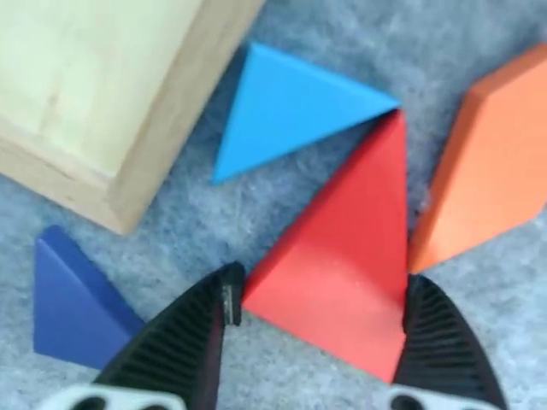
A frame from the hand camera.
Pixel x=144, y=143: more than 7 cm from the lens or not? Reply YES or NO. YES.
Judging by depth only, is pixel x=329, y=349 nearer to the viewer than pixel x=420, y=149? Reply YES or NO. NO.
Pixel x=432, y=186 is how far from the camera (cm)? 9.5 cm, roughly.
